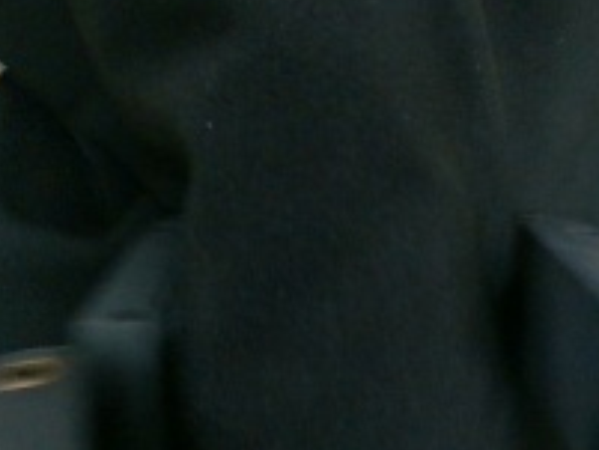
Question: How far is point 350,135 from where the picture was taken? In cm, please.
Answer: Looking through the camera, point 350,135 is about 7.7cm away.

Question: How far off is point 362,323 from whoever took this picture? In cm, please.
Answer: In this image, the depth of point 362,323 is roughly 7.5cm.

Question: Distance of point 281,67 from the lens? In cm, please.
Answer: Point 281,67 has a depth from the camera of 7.7cm.

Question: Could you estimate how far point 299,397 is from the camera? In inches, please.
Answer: The range from the camera to point 299,397 is 3.0in.

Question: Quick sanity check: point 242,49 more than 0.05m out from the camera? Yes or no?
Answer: yes

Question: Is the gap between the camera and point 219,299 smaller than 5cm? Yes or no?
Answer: no

